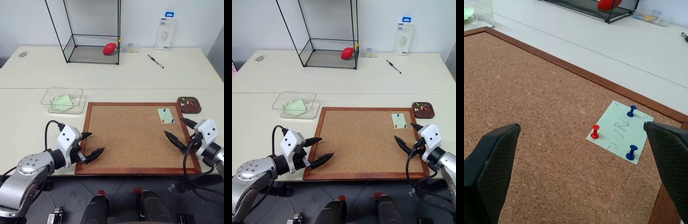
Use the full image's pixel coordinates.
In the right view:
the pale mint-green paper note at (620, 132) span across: 4.9 cm.
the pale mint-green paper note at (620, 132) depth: 18.5 cm.
